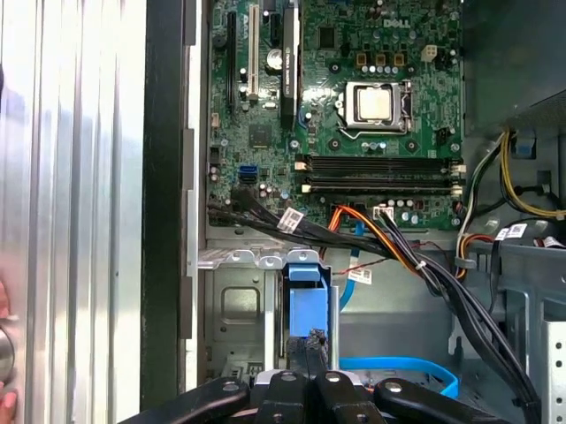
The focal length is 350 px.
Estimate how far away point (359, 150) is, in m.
0.337
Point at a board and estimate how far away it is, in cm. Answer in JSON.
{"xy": [250, 137], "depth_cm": 33.3}
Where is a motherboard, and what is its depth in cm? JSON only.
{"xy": [337, 93], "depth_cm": 33.8}
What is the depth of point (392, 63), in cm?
33.9
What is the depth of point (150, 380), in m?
0.172
